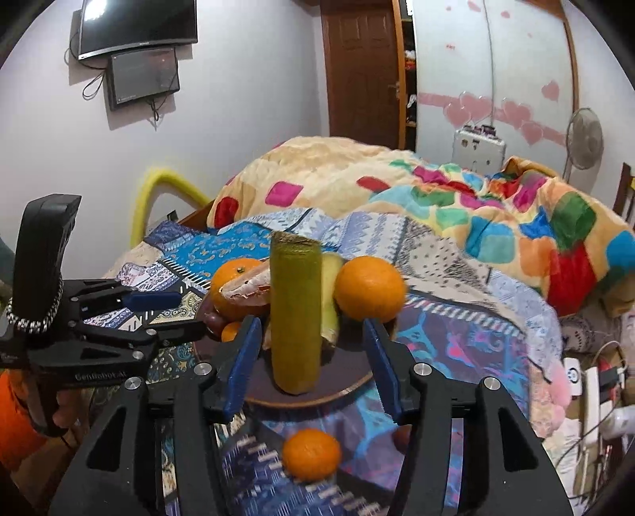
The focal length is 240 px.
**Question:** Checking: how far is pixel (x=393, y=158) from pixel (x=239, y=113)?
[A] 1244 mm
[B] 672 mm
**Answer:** A

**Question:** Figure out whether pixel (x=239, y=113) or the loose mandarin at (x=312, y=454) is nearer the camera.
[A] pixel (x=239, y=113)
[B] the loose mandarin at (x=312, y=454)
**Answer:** B

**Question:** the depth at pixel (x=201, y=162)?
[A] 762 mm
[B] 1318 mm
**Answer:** B

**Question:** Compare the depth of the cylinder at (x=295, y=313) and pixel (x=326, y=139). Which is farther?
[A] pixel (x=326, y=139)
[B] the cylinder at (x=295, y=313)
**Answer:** A

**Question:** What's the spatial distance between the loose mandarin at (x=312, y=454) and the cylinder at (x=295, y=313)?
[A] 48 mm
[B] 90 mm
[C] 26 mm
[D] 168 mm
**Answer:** B

